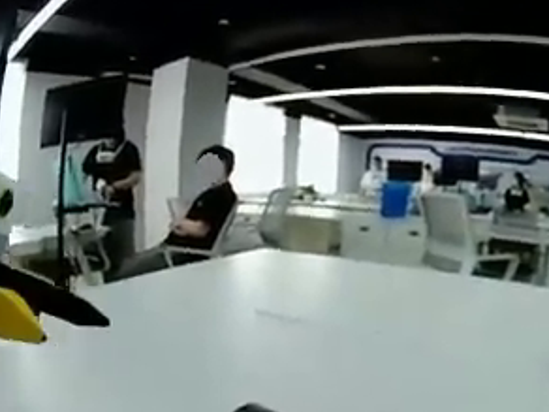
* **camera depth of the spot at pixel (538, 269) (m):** 2.37
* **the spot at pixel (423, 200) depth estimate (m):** 2.28
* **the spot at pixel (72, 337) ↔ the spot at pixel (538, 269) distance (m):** 2.86
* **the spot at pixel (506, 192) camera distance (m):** 4.83
